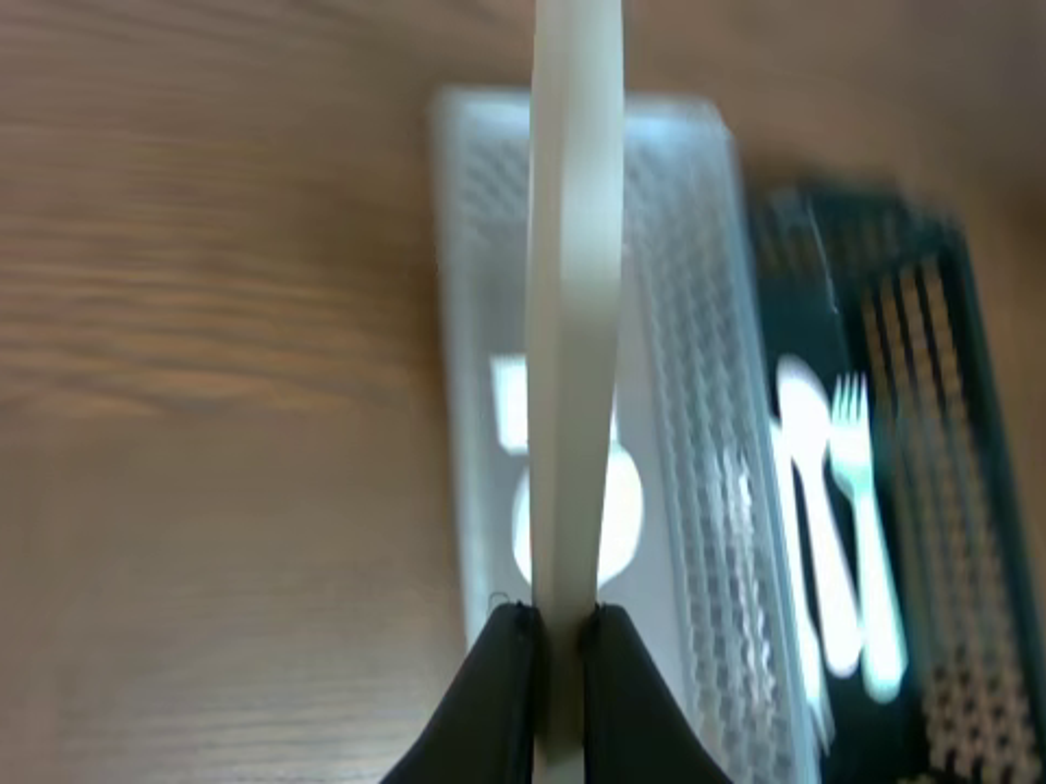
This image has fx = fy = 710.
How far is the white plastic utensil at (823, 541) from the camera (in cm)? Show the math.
Real span ≈ 16.6 cm
Edges: (796, 358), (843, 675)
Span in pixels = √((843 - 796)² + (675 - 358)²) = 320 px
Depth = focal length × real span / span in pixels = 710 × 16.6 / 320 = 36.8 cm
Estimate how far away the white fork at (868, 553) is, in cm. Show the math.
Real span ≈ 16.8 cm
Edges: (842, 379), (890, 700)
Span in pixels = √((890 - 842)² + (700 - 379)²) = 325 px
Depth = focal length × real span / span in pixels = 710 × 16.8 / 325 = 36.7 cm
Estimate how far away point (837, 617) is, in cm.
36.2
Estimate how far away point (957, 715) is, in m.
0.331
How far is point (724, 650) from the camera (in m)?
0.349
